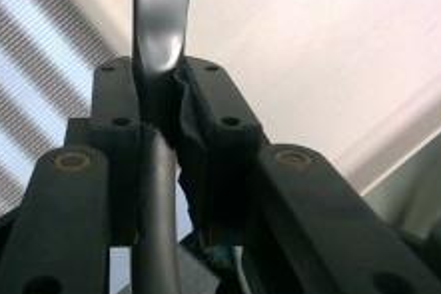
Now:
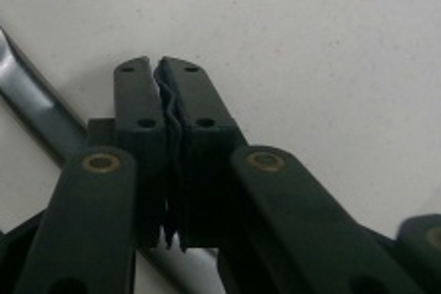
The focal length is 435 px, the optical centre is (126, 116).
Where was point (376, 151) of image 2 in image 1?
[384, 69]
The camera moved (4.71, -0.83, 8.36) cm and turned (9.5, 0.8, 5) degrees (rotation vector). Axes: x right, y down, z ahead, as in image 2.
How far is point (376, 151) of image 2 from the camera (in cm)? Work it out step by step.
Same point in image 1: (384, 69)
Lens distortion: small
With the camera's turn undone = (384, 69) rotated by (-9.5, -0.8, -5) degrees = (372, 120)
Parallax in y = 120 - 151 = -31 px
Pixels from centre = 120 - 116 = 4 px
Depth = (focal length · move down - pixels from centre · move ahead) / parallax = (435 · (-0.83) - 4 · 8.36) / (-31) = (-361.05 - 33.44) / (-31) = -394.49 / (-31) = 12.7 cm
